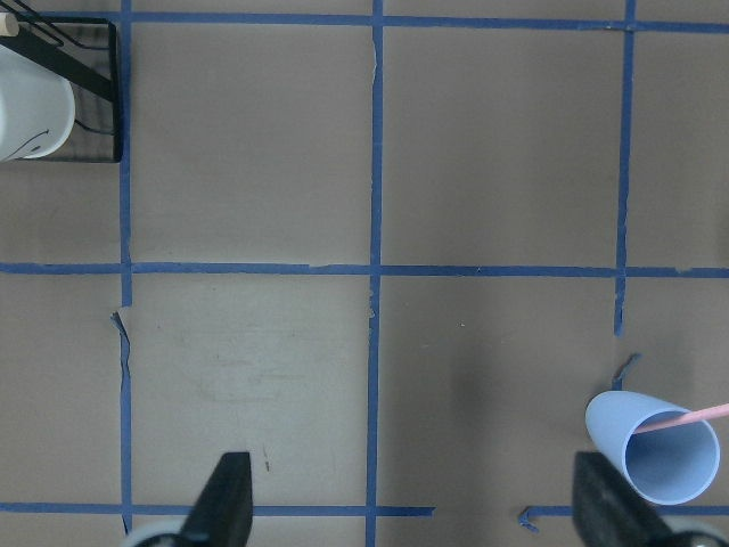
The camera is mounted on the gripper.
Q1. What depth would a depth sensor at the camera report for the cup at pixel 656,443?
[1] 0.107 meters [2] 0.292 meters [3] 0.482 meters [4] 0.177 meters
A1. 3

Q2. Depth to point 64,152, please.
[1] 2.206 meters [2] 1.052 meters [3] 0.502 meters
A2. 3

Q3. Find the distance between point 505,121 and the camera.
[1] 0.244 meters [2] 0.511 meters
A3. 2

